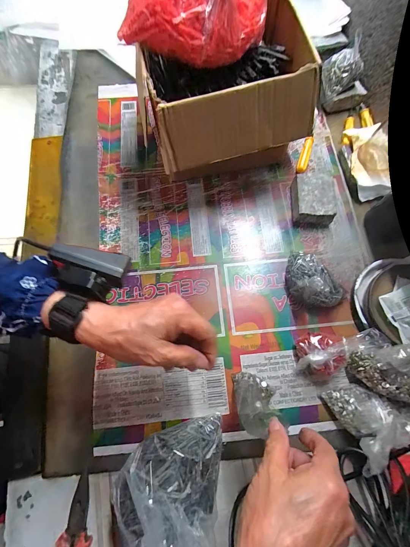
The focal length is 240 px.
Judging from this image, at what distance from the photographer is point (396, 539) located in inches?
10.69

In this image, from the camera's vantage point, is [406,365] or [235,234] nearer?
[406,365]

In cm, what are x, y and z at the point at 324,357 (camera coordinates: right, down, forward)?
(14.8, 10.4, 30.4)

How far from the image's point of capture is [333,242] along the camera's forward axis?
391mm

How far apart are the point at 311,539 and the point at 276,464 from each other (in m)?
0.04

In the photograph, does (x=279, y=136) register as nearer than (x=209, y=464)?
No

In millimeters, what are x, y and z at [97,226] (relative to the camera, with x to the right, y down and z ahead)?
(-176, -76, 402)

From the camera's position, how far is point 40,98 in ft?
1.55

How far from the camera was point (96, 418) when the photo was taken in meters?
0.32

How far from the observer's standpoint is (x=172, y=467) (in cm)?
25.8

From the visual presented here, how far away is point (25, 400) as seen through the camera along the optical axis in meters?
0.43

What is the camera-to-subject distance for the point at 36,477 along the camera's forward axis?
304 millimetres

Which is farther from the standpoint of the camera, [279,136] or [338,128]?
[338,128]

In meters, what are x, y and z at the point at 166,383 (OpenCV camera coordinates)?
(-0.052, 0.149, 0.332)

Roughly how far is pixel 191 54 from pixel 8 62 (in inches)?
30.48

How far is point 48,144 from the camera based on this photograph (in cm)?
44.9

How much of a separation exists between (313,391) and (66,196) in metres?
0.49

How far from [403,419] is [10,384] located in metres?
0.60

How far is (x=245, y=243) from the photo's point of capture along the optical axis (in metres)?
0.39

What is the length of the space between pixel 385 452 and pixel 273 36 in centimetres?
55.8

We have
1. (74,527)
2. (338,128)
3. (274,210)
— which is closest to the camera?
(74,527)

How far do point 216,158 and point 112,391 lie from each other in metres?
0.34

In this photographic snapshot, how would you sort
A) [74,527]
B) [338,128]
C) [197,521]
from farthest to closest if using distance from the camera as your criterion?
[338,128] → [74,527] → [197,521]
